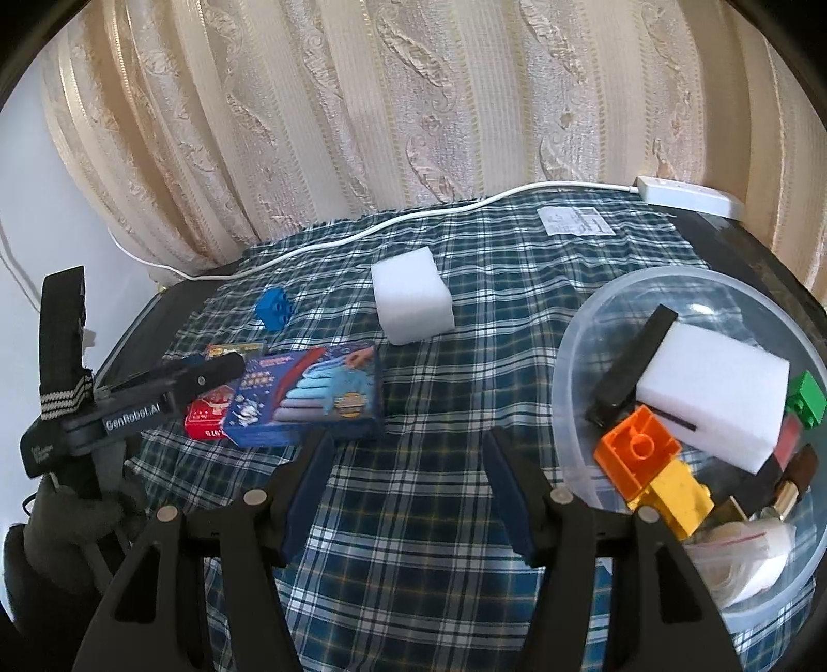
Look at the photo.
**How many meters is the white power strip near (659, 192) from the camera along each axis? The axes are x right, y down, z forward; give signed x, y, z.**
(0.332, -0.212, 0.280)

